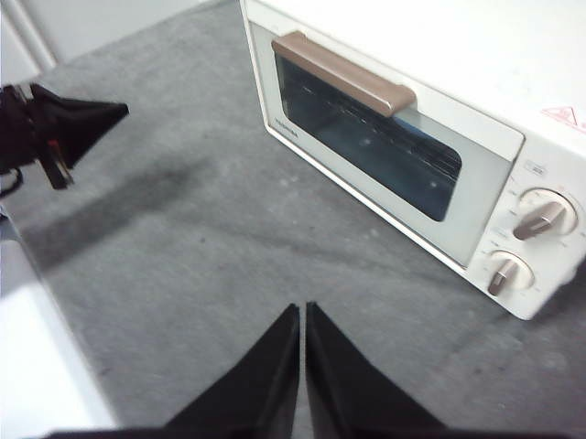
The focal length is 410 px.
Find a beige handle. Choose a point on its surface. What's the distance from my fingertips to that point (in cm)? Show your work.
Where the fingertips would meet: pixel (303, 317), depth ≈ 12.3 cm
Beige handle: pixel (381, 95), depth ≈ 29.3 cm
Ahead = object depth − fingertip depth = 29.3 − 12.3 = 17.0 cm
Right of the fingertips ≈ 5.6 cm
Down from the fingertips ≈ -11.7 cm
Total distance = √(ahead² + right² + down²) = √(17.0² + 5.6² + (-11.7)²) = 21.4 cm
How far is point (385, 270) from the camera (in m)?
0.425
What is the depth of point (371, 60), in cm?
31.2
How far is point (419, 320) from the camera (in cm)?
38.9
